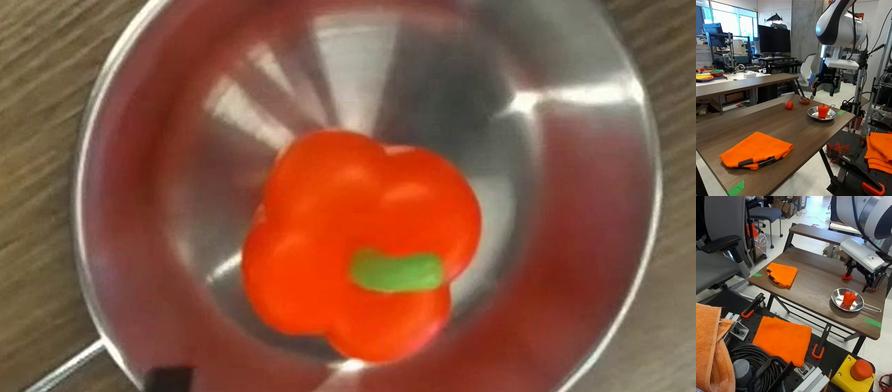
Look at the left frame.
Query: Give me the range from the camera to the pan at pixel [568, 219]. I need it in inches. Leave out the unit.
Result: 10.4
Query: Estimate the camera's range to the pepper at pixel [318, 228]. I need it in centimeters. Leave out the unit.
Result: 23.0
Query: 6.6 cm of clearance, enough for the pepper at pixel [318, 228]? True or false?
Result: True.
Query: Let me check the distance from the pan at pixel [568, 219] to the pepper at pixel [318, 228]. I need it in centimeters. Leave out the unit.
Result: 7.3
